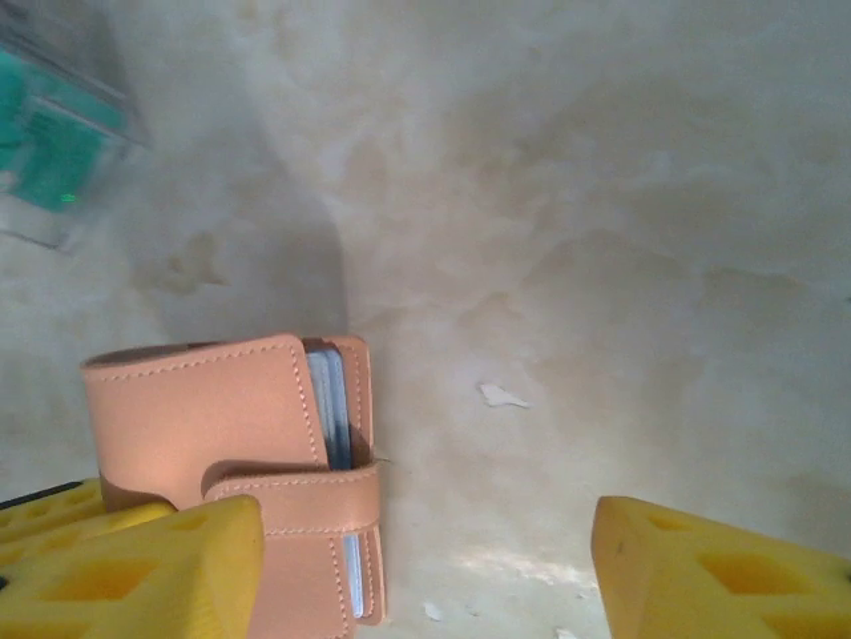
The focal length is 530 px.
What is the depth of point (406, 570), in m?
0.179
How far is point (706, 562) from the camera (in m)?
0.069
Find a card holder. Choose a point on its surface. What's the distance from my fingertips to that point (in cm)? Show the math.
Where the fingertips would meet: pixel (429, 522), depth ≈ 9.3 cm
Card holder: pixel (213, 413), depth ≈ 14.8 cm
Forward = object depth - fingertip depth = 14.8 - 9.3 = 5.5 cm
Right of the fingertips ≈ -6.1 cm
Down from the fingertips ≈ -1.0 cm
Straight-line distance = √(forward² + right² + down²) = √(5.5² + (-6.1)² + (-1.0)²) = 8.3 cm
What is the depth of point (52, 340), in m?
0.330
